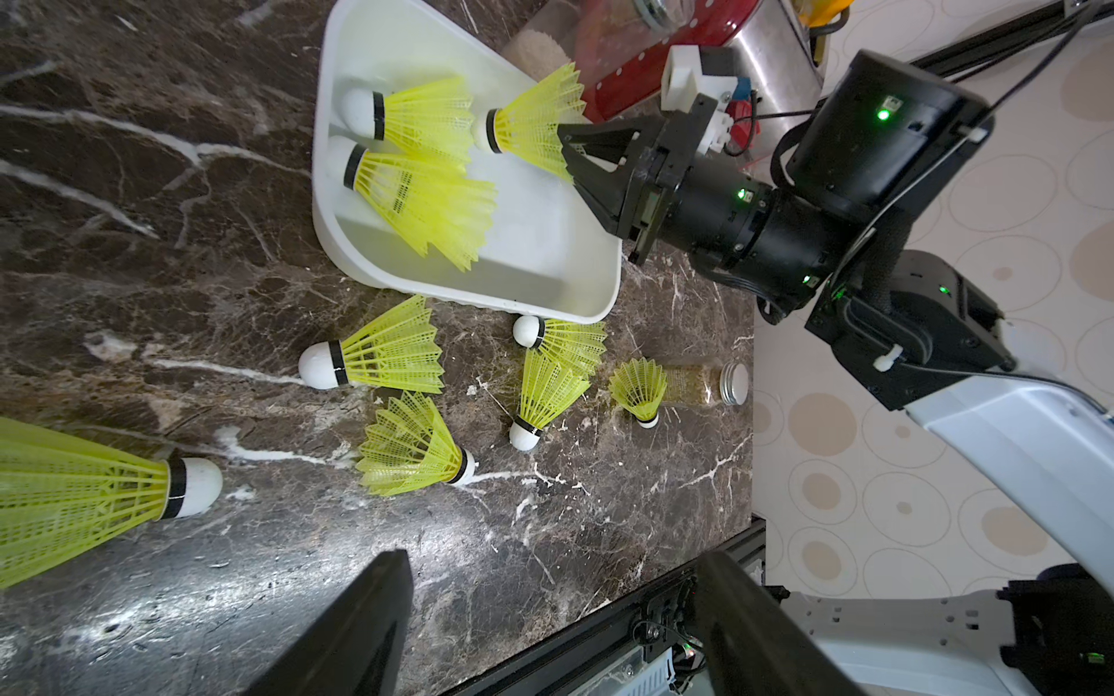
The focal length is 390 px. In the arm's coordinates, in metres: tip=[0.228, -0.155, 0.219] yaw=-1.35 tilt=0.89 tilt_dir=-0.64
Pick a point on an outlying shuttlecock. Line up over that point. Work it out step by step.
Outlying shuttlecock: at (636, 385)
Spot straight below the gripper: (325, 448)
Error right in the image ≈ 0.302 m
Error up in the image ≈ 0.031 m
Image right, in the arm's axes = (cos(yaw), sin(yaw)) = (cos(-1.35), sin(-1.35)) = (0.219, -0.976)
Image up, in the arm's axes = (-sin(yaw), cos(yaw)) = (0.976, 0.219)
Move = error right × image right + error up × image up = 0.302 × (0.219, -0.976) + 0.031 × (0.976, 0.219) = (0.096, -0.288) m
Goal = tip + move = (0.228, -0.155) + (0.096, -0.288) = (0.324, -0.443) m
Distance to move = √(0.096² + (-0.288)²) = 0.304 m
Already lined up (within 0.02 m)? 0.304 ≥ 0.02, so no
